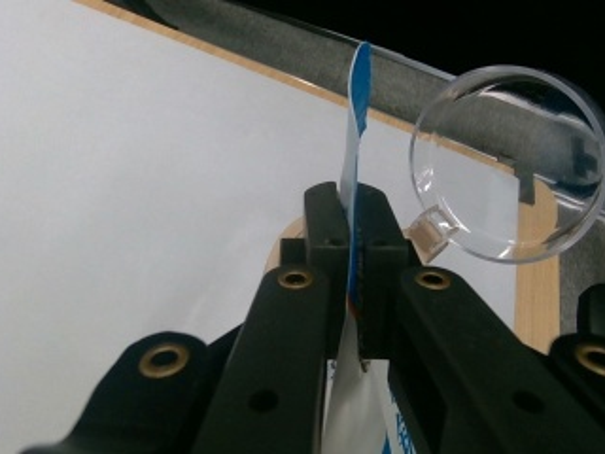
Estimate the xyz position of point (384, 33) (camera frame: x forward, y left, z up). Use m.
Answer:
(1.239, -0.251, 0.590)

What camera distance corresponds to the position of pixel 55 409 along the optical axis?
0.219 meters

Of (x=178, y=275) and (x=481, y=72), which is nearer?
(x=481, y=72)

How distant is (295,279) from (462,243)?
0.129 m

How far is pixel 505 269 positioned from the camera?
0.328 m

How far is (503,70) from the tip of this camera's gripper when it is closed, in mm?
94

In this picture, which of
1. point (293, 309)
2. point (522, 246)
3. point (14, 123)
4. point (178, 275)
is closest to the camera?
point (293, 309)

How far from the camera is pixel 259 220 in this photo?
298 millimetres

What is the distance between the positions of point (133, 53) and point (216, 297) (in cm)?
23.1

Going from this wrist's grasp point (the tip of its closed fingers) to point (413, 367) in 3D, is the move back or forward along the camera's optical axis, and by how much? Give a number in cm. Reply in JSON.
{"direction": "back", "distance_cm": 3.5}

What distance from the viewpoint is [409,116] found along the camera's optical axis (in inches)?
49.78

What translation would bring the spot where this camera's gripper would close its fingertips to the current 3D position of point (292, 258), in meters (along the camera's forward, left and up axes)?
(-0.011, 0.010, -0.012)

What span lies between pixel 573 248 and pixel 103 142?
136.4cm

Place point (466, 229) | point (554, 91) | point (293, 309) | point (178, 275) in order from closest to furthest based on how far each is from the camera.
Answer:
point (293, 309) < point (554, 91) < point (466, 229) < point (178, 275)

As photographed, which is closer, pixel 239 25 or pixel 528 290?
pixel 528 290

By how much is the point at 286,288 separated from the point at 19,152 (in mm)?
294

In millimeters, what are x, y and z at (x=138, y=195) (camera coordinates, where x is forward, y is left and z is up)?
(289, 114, 22)

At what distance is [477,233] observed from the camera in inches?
7.33

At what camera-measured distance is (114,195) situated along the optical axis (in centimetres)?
28.6

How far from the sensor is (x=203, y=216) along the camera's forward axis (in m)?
0.291

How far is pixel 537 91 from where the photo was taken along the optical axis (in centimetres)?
14.8

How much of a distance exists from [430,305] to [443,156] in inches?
5.13

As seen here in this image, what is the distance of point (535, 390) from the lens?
0.168ft

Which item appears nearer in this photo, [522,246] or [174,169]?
[522,246]

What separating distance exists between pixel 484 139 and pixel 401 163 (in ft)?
0.589

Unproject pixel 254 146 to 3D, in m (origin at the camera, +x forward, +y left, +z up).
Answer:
(0.330, 0.038, 0.064)

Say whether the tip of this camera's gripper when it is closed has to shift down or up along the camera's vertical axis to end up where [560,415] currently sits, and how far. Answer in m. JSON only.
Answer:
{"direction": "down", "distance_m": 0.027}
